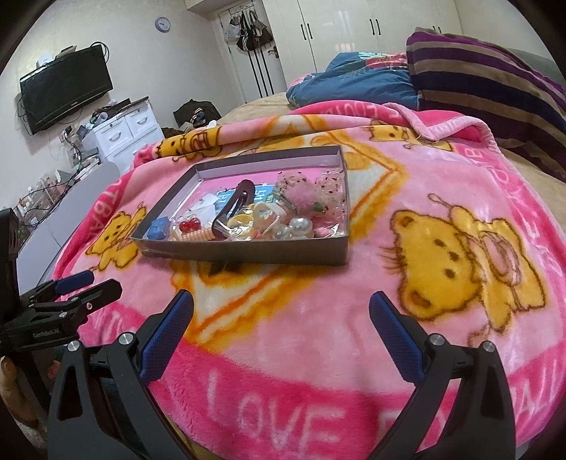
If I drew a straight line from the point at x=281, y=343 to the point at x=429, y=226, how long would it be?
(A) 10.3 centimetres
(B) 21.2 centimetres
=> (B) 21.2 centimetres
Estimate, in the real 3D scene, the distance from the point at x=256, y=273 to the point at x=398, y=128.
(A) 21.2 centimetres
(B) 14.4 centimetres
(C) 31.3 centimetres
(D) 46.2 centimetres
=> (D) 46.2 centimetres
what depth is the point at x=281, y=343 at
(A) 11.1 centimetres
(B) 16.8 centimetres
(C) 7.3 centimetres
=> (B) 16.8 centimetres
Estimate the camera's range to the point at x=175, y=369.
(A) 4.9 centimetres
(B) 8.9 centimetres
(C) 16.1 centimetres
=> (C) 16.1 centimetres
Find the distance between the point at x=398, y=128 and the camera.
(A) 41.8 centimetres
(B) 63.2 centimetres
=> (A) 41.8 centimetres
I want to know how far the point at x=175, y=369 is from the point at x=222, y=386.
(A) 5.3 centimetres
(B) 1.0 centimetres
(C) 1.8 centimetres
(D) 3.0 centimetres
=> (A) 5.3 centimetres
